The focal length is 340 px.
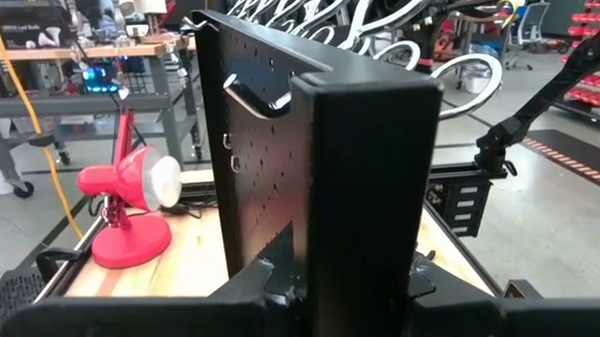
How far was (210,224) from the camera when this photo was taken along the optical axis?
660 millimetres

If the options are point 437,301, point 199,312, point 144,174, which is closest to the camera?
point 199,312

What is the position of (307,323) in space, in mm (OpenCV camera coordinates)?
(1, 30, 64)

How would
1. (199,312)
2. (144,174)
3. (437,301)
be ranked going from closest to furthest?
1. (199,312)
2. (437,301)
3. (144,174)

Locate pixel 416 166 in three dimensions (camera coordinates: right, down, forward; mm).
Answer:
(19, 0, 56)

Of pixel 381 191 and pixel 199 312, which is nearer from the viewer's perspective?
pixel 199 312

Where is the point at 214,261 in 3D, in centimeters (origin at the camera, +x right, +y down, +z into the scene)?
(-14.4, 15.7, 56.9)

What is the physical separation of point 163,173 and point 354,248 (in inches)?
21.10

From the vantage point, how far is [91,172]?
20.96 inches

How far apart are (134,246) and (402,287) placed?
1.965 feet

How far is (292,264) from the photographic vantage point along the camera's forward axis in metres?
0.07

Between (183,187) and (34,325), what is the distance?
2.385ft

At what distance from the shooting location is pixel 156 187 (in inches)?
21.10

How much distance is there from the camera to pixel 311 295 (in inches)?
2.43

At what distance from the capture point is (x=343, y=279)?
2.39 inches

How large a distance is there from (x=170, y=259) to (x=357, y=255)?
58.6 cm

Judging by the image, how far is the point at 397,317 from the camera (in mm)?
63

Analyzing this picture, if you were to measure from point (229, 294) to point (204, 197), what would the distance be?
0.69m

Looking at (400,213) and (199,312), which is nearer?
(199,312)

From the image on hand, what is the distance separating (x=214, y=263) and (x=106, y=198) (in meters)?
0.20

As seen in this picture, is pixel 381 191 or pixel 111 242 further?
pixel 111 242

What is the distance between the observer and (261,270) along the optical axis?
0.07 metres

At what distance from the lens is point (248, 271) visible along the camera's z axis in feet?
0.21
